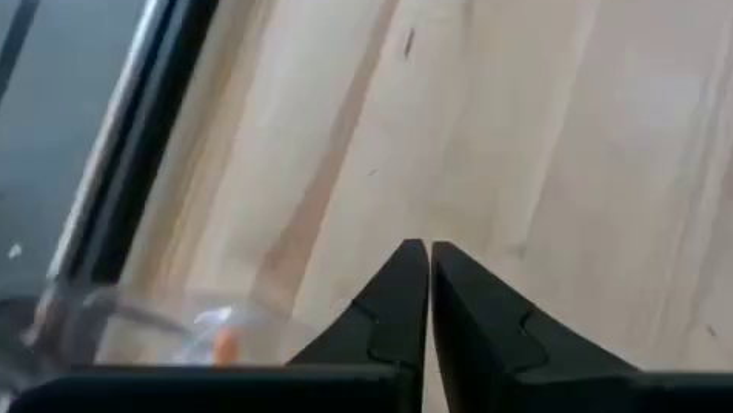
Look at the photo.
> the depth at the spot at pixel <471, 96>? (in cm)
22.1 cm.
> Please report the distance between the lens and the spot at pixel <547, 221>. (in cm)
20.6 cm.
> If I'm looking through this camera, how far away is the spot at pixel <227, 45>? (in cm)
25.9 cm.
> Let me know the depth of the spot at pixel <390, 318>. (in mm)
72 mm.
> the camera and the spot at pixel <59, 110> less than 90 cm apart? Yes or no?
No.
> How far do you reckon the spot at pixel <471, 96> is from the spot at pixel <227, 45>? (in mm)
131 mm.
